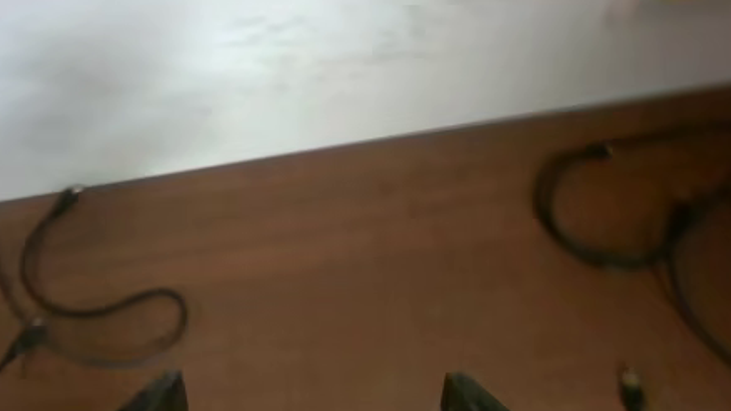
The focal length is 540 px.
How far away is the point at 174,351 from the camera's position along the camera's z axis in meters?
0.541

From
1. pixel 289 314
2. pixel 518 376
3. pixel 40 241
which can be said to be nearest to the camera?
pixel 518 376

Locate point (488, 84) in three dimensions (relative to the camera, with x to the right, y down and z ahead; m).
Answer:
(0.132, -0.132, 0.605)

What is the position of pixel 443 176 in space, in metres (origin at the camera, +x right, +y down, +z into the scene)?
(0.086, -0.033, 0.629)

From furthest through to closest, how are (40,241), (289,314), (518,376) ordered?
(40,241) → (289,314) → (518,376)

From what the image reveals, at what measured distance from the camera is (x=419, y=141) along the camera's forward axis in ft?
2.151

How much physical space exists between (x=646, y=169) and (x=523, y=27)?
21.9 centimetres

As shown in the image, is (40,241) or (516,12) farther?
(40,241)

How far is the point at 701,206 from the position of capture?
595 millimetres

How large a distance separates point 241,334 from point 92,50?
1.014 feet

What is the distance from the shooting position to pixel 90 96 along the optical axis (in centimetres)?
51.8

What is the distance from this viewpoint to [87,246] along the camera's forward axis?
0.605m

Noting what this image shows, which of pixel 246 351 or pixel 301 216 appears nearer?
pixel 246 351

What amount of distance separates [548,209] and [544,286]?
0.286 feet

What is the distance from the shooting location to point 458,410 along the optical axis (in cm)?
8.4

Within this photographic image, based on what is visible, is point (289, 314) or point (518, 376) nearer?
point (518, 376)

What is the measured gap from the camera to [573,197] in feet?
1.992

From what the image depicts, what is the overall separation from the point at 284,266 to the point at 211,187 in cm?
14.1

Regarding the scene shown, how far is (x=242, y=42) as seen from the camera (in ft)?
1.623

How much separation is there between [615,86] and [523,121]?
107mm

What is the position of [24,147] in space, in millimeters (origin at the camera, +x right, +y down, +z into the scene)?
(-380, -64, 567)

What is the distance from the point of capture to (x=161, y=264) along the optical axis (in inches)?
23.22

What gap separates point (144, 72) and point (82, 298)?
0.857ft
